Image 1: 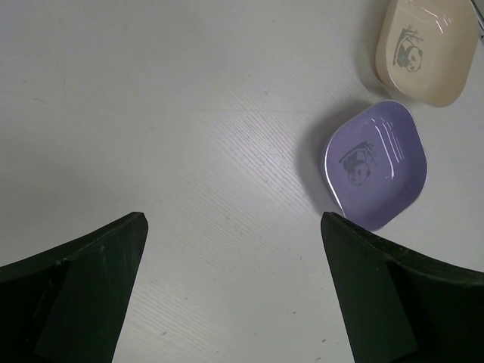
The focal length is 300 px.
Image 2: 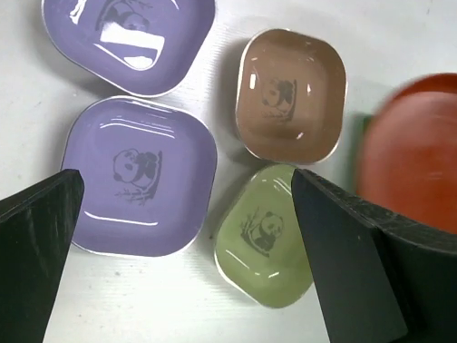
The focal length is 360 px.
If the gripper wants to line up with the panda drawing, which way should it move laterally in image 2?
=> left
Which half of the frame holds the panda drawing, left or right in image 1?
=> right
